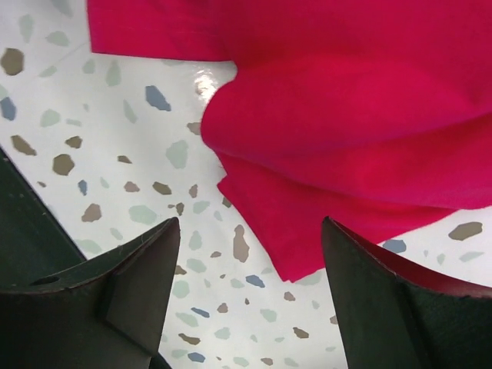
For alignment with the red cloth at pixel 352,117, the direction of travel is right.
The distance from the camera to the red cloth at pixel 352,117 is 15 cm.
